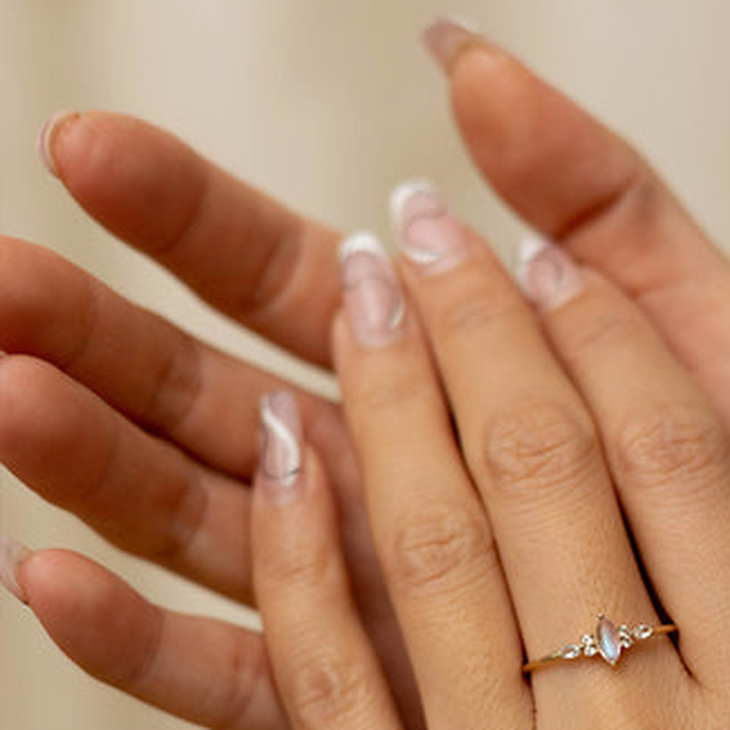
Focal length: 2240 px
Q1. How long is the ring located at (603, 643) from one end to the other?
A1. Around 19 mm, longest side.

